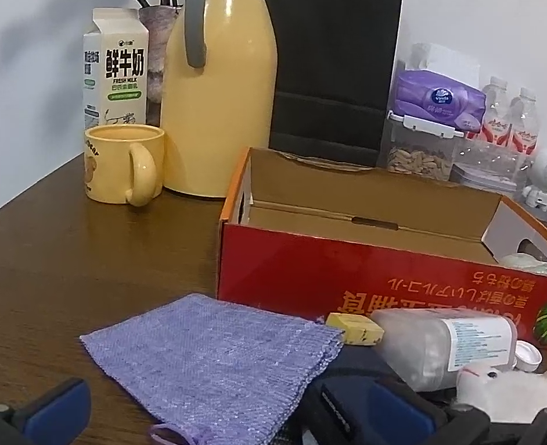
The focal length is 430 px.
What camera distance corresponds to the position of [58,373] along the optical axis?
0.738 feet

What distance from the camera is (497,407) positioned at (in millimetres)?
172

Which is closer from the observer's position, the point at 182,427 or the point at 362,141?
the point at 182,427

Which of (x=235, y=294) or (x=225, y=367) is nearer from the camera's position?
(x=225, y=367)

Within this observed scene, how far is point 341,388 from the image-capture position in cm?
18.6

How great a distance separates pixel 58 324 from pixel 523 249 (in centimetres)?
46.3

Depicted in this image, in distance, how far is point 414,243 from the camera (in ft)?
1.61

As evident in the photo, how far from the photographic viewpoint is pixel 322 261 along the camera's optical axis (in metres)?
0.28

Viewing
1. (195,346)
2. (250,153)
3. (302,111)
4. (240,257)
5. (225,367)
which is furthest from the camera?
(302,111)

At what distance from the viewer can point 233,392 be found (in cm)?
19.7

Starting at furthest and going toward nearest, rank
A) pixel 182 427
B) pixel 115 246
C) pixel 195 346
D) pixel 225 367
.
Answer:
pixel 115 246 → pixel 195 346 → pixel 225 367 → pixel 182 427

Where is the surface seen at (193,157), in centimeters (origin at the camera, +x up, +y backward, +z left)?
(7.8, -50.2, 9.3)

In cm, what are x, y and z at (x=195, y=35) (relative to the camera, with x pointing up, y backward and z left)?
(19.9, -42.3, 7.7)

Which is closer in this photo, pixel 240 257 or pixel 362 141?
pixel 240 257

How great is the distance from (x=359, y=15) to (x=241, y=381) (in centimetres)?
54.6

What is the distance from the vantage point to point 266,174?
1.632ft

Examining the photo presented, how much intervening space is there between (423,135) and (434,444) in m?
0.59

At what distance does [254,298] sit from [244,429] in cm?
12.8

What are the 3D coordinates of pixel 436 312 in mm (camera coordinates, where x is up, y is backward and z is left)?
(-54, -256, -104)

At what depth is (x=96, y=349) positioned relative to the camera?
9.52 inches

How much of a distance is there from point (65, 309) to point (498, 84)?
2.459 ft

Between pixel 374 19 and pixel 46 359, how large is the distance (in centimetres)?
58.3

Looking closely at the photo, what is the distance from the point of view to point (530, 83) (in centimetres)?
69.4
